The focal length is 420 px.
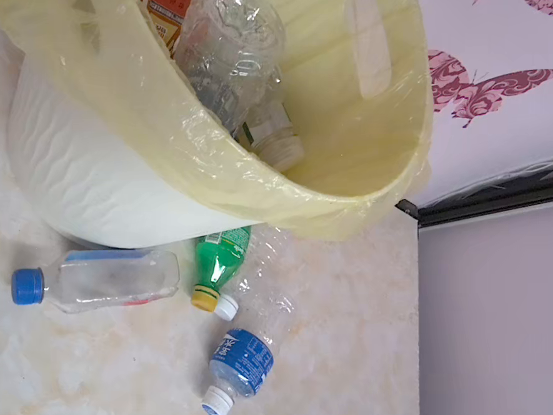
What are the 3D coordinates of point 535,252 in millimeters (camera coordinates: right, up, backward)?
(428, -76, -814)

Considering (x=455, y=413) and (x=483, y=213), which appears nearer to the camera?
(x=455, y=413)

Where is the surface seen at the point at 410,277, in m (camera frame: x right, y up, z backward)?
(0.242, -0.125, -0.847)

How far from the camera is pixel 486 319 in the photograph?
82.6 cm

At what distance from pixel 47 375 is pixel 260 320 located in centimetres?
27.8

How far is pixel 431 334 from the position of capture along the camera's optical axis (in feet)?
2.891

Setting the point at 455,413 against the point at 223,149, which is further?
the point at 455,413

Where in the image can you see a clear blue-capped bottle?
[101, 279]

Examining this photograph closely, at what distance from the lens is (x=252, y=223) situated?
0.904 ft

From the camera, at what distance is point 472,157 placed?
32.53 inches

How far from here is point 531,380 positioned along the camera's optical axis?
0.750 metres

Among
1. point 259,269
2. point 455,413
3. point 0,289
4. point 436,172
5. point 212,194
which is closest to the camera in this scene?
point 212,194

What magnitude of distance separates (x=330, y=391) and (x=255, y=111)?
434 millimetres

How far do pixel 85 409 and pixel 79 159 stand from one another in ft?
0.834

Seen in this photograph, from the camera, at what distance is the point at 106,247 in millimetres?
419

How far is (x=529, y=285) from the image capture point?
2.630ft

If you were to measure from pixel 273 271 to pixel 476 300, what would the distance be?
0.446 meters

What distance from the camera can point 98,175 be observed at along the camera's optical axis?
0.266m
